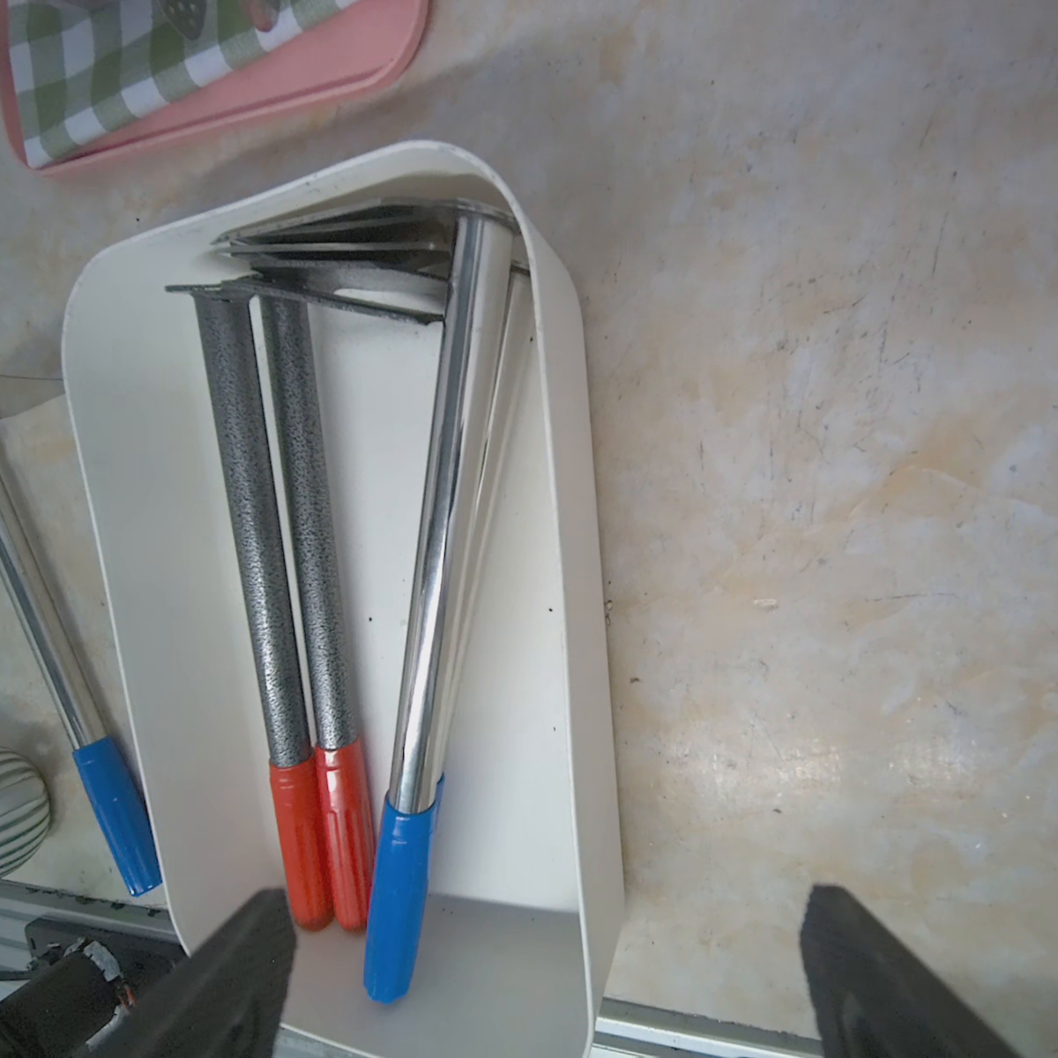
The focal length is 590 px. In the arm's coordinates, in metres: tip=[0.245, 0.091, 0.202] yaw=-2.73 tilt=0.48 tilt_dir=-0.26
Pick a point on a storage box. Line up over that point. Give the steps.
Storage box: at (525, 883)
Going straight down, the gripper lands at: (718, 606)
Gap right in the picture ≈ -0.098 m
Gap up in the picture ≈ -0.157 m
Picture right, in the arm's axes = (cos(yaw), sin(yaw)) = (cos(-2.73), sin(-2.73)) = (-0.916, -0.400)
Picture up, in the arm's axes = (-sin(yaw), cos(yaw)) = (0.400, -0.916)
Move = gap right · picture right + gap up · picture up = -0.098 · (-0.916, -0.400) + (-0.157) · (0.400, -0.916) = (0.027, 0.183) m
Target = tip + move = (0.245, 0.091) + (0.027, 0.183) = (0.272, 0.274) m
Distance to move = √(0.027² + 0.183²) = 0.185 m
Lined up before moving (within 0.02 m)? 0.185 ≥ 0.02, so no
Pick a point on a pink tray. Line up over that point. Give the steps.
Pink tray: at (348, 56)
Going straight down, the gripper lands at: (718, 606)
Gap right in the picture ≈ -0.185 m
Gap up in the picture ≈ 0.242 m
Picture right, in the arm's axes = (cos(yaw), sin(yaw)) = (cos(-2.73), sin(-2.73)) = (-0.916, -0.400)
Picture up, in the arm's axes = (-sin(yaw), cos(yaw)) = (0.400, -0.916)
Move = gap right · picture right + gap up · picture up = -0.185 · (-0.916, -0.400) + 0.242 · (0.400, -0.916) = (0.266, -0.148) m
Target = tip + move = (0.245, 0.091) + (0.266, -0.148) = (0.511, -0.057) m
Distance to move = √(0.266² + (-0.148)²) = 0.304 m
Lined up before moving (within 0.02 m)? 0.304 ≥ 0.02, so no
